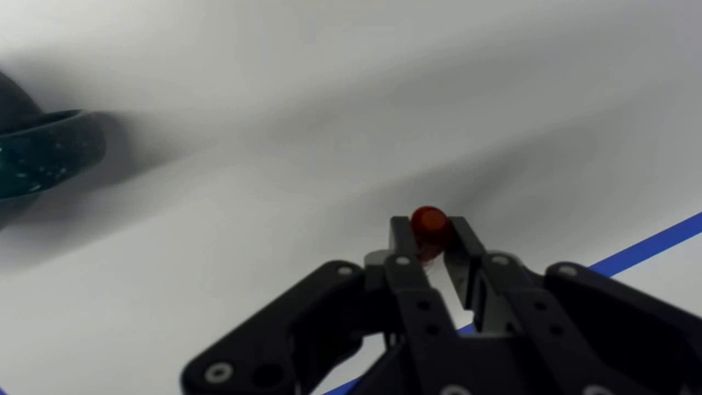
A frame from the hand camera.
Pixel (68,104) or pixel (624,220): which one is nearer the camera? Reply in plain English.

Pixel (68,104) sits closer.

How far away does pixel (497,66) sit from the point where this was shot in mm? Reply in plain English.

Around 276 mm.

From the camera's point of view, which is nearer: pixel (109,282) or pixel (618,184)? Reply in plain English.

Pretty sure it's pixel (109,282).

What depth would a depth sensor at the camera report for pixel (108,124) in mm? Reply in plain English.

232 mm, roughly.

Give me the range from the camera to pixel (206,83). (Unit: mm) Reply in plain English.

Close to 236 mm.

